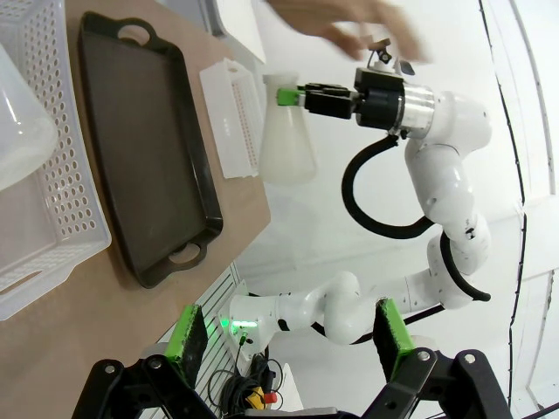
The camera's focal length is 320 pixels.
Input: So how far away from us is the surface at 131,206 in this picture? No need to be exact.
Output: The camera is 0.41 m from the surface at 131,206.
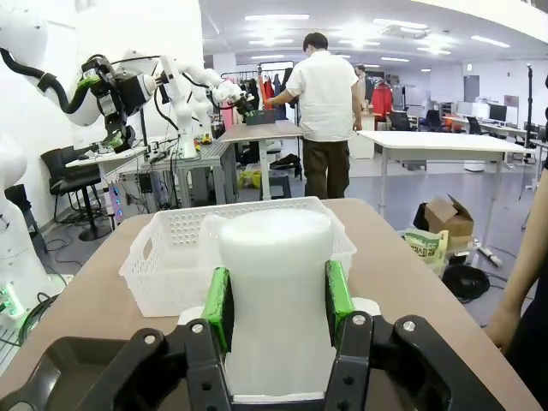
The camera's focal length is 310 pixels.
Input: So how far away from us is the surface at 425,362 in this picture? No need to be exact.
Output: The camera is 0.08 m from the surface at 425,362.
